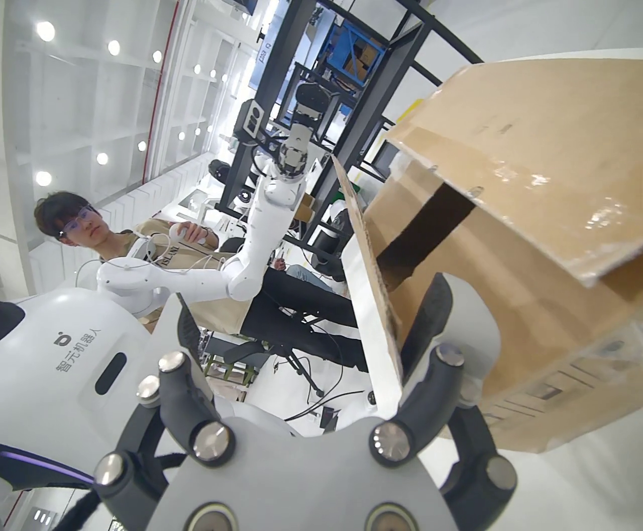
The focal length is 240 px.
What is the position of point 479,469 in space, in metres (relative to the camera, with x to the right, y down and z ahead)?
(0.047, 0.055, 0.064)

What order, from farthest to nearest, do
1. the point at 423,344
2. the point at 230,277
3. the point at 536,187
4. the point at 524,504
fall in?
the point at 230,277 > the point at 524,504 > the point at 536,187 > the point at 423,344

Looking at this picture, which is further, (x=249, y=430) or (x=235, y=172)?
(x=235, y=172)

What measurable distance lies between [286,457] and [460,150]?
21.5 centimetres

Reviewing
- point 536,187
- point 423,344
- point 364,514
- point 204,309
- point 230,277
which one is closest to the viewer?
point 364,514

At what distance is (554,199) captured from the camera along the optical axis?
0.347 ft

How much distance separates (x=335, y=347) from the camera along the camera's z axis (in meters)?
1.16

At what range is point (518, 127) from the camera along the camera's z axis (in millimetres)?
146

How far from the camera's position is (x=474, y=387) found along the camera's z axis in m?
0.07

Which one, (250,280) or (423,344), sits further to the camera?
(250,280)

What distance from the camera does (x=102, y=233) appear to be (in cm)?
91.7

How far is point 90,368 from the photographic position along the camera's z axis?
0.34 m

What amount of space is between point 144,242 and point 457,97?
1.02 meters

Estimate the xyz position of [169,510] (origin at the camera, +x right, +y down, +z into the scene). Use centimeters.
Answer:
(-3.4, 5.8, 5.6)

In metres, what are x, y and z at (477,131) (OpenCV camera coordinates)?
(0.126, -0.105, 0.174)

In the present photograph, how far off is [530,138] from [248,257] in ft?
1.94

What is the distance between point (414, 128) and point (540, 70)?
0.12 meters

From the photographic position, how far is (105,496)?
0.06 metres

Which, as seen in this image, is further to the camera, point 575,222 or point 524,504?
point 524,504

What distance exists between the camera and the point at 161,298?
60.3 centimetres

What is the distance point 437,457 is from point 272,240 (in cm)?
51.5

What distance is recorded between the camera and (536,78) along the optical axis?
0.15 meters

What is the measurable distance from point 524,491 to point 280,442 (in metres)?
0.30
